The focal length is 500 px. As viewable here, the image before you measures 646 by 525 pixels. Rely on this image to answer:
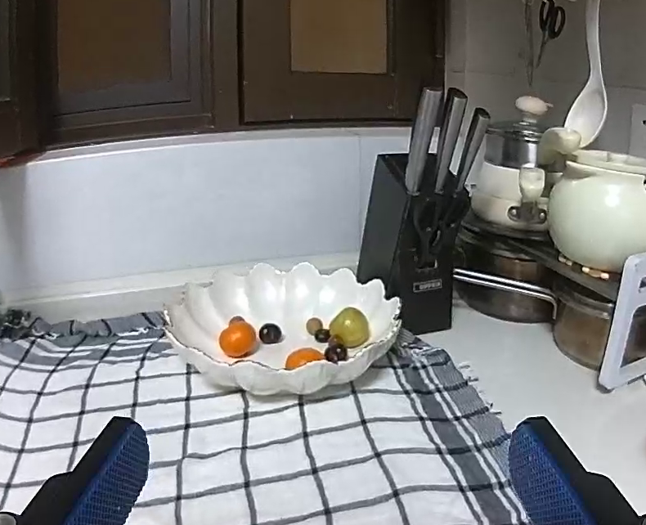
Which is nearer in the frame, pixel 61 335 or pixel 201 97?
pixel 61 335

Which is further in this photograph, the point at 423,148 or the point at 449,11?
the point at 449,11

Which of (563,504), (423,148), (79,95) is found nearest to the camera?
(563,504)

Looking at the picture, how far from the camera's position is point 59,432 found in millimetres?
459

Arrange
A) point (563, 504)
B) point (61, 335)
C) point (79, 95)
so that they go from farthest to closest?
point (79, 95) > point (61, 335) > point (563, 504)

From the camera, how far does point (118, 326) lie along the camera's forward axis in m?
0.677

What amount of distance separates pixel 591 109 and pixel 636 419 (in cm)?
39.9

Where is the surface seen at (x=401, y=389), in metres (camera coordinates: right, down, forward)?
(0.088, 0.142, 0.546)

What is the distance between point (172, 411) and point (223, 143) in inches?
15.00

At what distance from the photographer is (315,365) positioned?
1.559 ft

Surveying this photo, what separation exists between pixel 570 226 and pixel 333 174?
367mm

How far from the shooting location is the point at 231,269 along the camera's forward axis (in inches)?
30.18

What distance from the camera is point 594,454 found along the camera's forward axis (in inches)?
16.64

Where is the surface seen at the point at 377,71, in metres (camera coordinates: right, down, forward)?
(0.092, -0.326, 0.817)

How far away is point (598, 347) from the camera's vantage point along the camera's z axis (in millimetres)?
560

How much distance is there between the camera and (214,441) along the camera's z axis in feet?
1.516

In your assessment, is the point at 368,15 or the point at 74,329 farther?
the point at 368,15

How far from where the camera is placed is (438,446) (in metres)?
0.450

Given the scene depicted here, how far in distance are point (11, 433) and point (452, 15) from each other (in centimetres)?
89.1

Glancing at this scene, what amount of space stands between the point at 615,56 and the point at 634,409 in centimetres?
51.1

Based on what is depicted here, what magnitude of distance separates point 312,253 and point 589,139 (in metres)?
0.449

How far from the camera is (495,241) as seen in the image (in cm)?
68.2

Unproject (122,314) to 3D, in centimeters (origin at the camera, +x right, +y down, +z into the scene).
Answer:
(-30.0, 7.6, 71.1)
